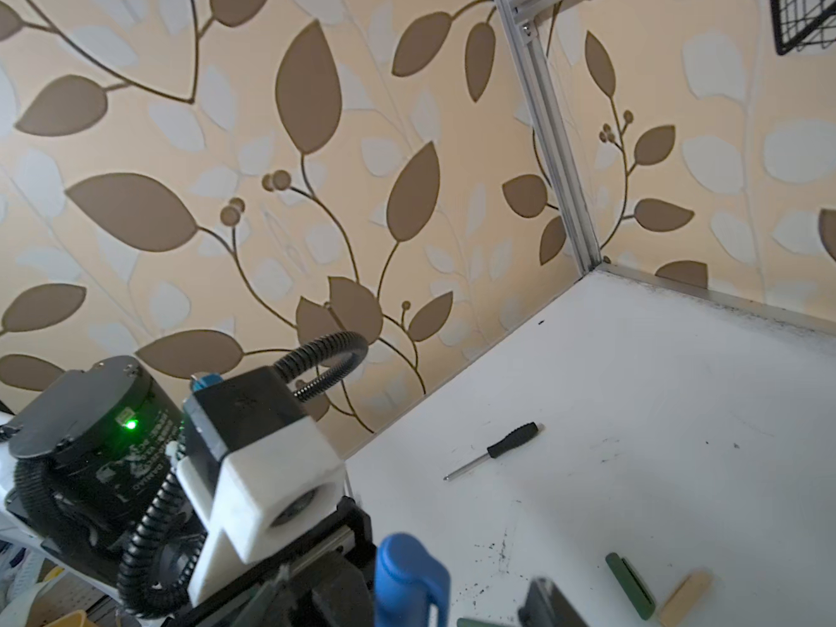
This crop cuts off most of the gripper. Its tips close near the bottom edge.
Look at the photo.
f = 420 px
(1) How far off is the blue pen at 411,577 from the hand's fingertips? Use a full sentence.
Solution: The distance from the fingertips to the blue pen at 411,577 is 1.1 centimeters.
